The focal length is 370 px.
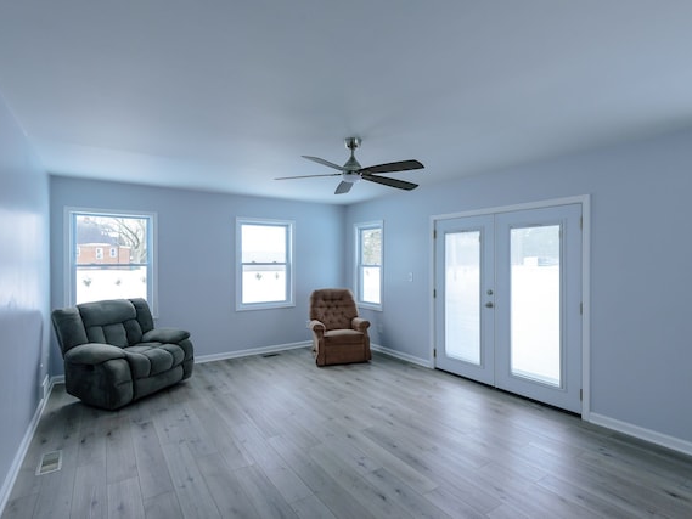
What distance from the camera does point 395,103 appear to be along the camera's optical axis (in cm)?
249

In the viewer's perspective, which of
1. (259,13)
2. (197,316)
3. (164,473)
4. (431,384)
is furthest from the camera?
(197,316)

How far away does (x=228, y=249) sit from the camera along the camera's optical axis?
5671 millimetres

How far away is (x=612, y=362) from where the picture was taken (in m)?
3.36

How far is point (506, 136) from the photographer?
3153mm

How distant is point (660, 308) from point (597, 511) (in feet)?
5.75

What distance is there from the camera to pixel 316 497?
7.71ft

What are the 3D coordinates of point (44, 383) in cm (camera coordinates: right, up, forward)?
(-318, -131, 391)

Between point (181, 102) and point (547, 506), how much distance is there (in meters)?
3.45

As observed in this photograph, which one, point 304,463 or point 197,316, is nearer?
point 304,463

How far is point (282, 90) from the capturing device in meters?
2.29

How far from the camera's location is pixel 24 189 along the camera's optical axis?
2984 mm

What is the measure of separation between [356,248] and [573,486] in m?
4.71

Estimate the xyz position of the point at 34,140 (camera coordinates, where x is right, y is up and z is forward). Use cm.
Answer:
(-268, 103, 318)

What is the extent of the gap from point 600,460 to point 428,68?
303 cm

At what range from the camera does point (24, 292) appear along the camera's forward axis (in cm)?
296

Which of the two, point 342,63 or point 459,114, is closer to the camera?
point 342,63

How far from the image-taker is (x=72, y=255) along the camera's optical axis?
459cm

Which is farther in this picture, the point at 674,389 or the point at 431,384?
the point at 431,384

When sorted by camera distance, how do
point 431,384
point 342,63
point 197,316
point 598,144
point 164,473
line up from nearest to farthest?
point 342,63 < point 164,473 < point 598,144 < point 431,384 < point 197,316

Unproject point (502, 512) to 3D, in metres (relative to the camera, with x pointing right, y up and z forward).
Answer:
(0.93, -1.50, 2.22)

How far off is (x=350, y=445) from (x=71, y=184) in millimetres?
4466

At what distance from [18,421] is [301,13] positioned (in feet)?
10.9
